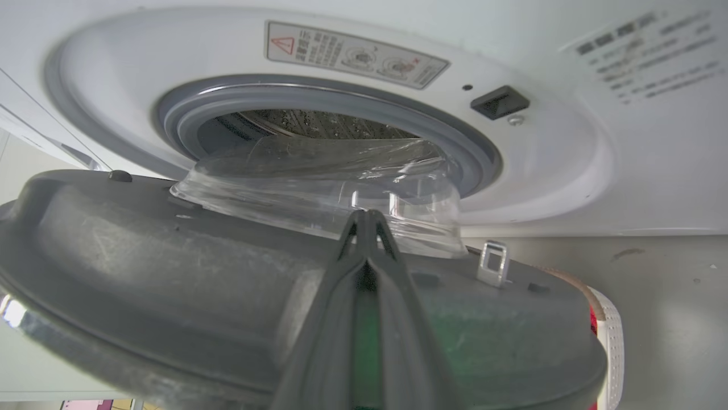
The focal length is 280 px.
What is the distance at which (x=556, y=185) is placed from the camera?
0.23 m

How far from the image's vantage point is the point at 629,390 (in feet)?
1.35

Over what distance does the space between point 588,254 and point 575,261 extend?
2.4 centimetres

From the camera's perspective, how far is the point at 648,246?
43.1 centimetres

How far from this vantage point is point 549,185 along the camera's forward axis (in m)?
0.24

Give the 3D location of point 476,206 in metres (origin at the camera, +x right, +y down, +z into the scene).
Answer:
(0.140, 0.003, 0.340)

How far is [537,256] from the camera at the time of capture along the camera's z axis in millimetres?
563

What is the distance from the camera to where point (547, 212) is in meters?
0.30

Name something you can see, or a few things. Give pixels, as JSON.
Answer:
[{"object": "washing machine door", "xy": [141, 256]}]

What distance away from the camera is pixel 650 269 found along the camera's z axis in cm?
42.3

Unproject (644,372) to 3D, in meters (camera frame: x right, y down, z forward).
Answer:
(0.433, 0.257, 0.403)

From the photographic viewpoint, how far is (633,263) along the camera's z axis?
443 mm
